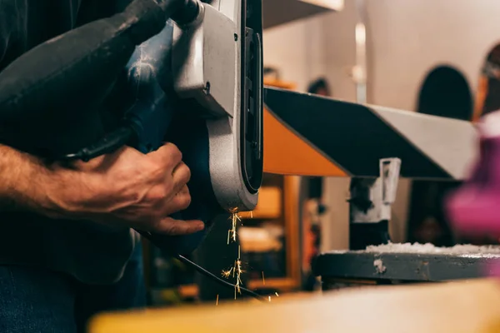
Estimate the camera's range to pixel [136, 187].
1.29 m
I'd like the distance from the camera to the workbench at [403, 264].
1.53 m
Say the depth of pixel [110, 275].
1.49 m
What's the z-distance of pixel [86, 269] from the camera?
1.44 m
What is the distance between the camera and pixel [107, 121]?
1.37 m
